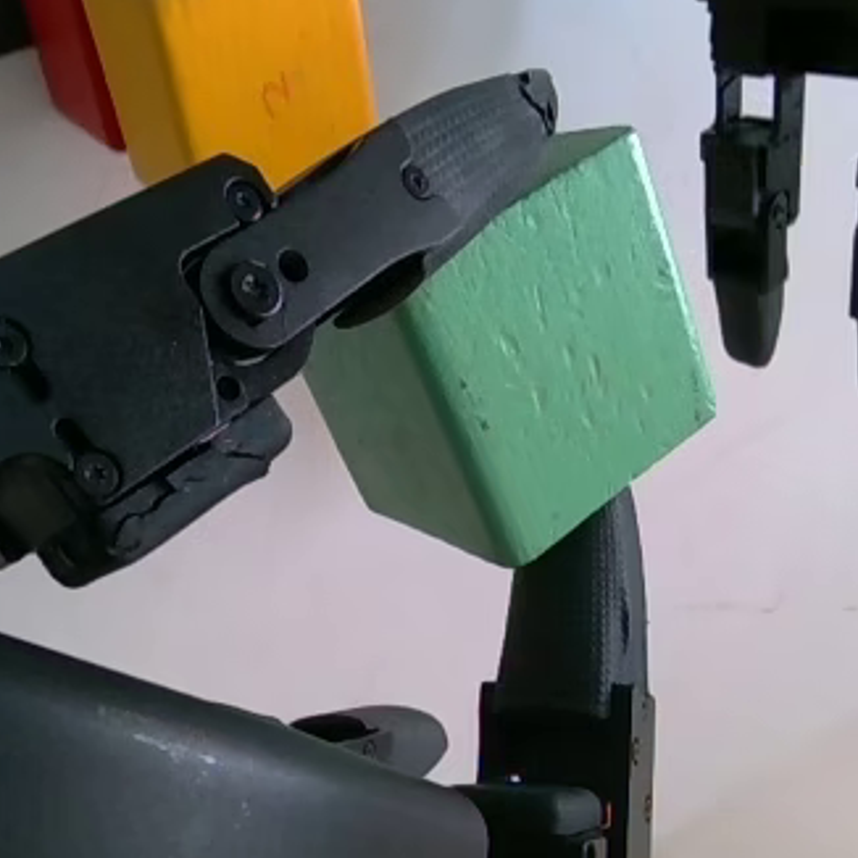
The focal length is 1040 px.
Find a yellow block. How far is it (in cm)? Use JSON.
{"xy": [225, 25], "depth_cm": 20.8}
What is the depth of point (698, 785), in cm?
72.4
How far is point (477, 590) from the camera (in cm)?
49.2
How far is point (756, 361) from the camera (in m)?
0.380
